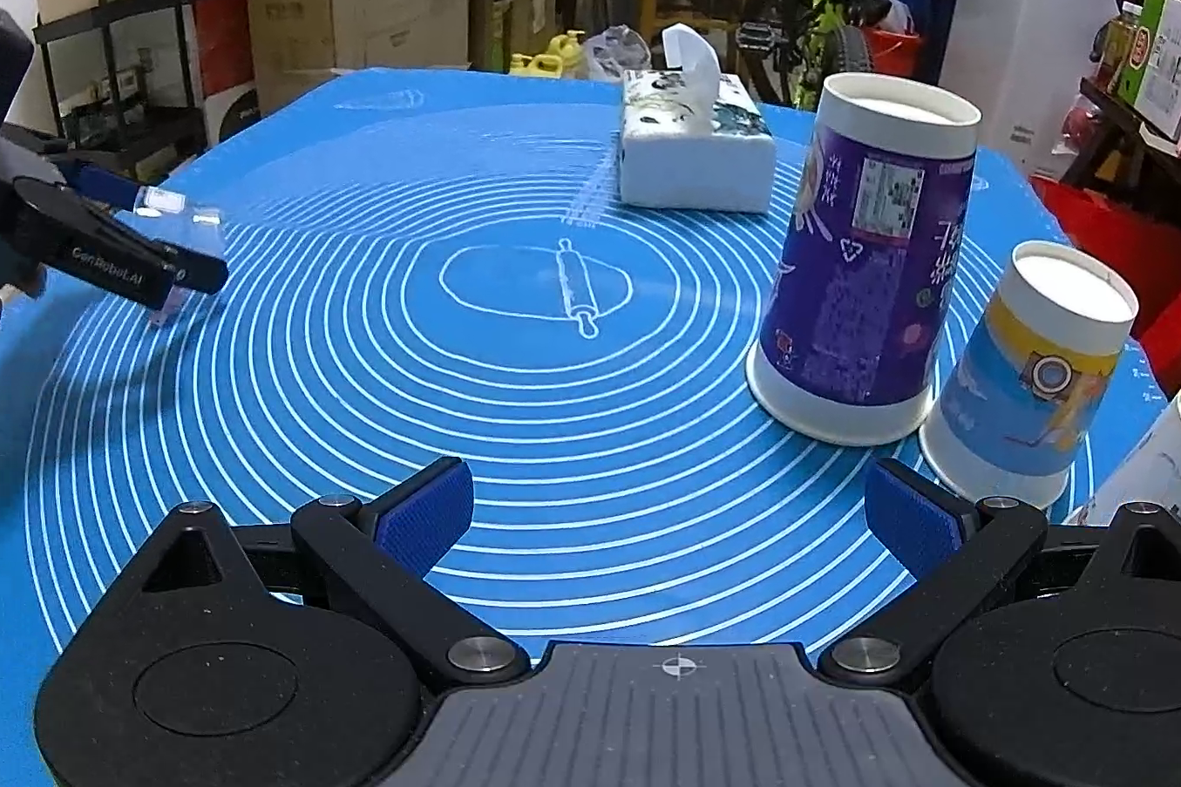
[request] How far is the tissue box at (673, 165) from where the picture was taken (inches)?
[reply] 14.5 in
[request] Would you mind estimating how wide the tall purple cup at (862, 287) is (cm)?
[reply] 6.1 cm
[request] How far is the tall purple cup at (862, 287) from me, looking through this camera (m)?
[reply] 0.211 m
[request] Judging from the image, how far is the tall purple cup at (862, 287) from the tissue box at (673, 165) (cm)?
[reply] 18.6 cm
